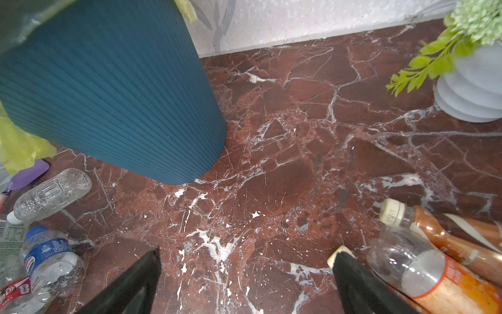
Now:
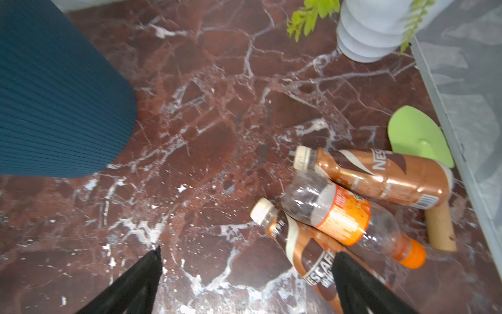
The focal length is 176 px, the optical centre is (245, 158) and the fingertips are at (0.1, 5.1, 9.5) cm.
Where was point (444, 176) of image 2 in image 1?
out of view
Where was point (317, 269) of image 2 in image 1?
out of view
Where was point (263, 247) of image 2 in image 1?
[336, 301]
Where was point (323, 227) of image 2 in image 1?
[426, 301]
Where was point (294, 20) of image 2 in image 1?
[399, 79]
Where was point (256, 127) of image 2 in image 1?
[336, 170]
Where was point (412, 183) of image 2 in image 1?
out of view
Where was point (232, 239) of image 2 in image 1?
[301, 281]
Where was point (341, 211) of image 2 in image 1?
[455, 288]
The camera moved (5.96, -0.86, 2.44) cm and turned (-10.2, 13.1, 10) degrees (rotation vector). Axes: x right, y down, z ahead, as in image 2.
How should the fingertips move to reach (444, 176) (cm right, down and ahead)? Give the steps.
Same point in image 1: out of view, so can't triangulate
Depth ≈ 19.0 cm
Right of the camera = (x - centre x) × depth / focal length = (444 - 245) × 19.0 / 176 = 21.5 cm
Down from the camera = (y - centre y) × depth / focal length = (176 - 158) × 19.0 / 176 = 1.9 cm
Offset = (right, down, depth) - fingertips = (21.5, 1.9, 19.0) - (0.1, 5.1, 9.5) = (21.4, -3.2, 9.5) cm
Between the fingers? no
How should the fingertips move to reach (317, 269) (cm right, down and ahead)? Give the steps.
Same point in image 1: out of view, so can't triangulate
Depth ≈ 19.0 cm
Right of the camera ≈ 7.8 cm
Down from the camera ≈ 11.2 cm
Offset = (right, down, depth) - fingertips = (7.8, 11.2, 19.0) - (0.1, 5.1, 9.5) = (7.7, 6.1, 9.5) cm
Between the fingers? no
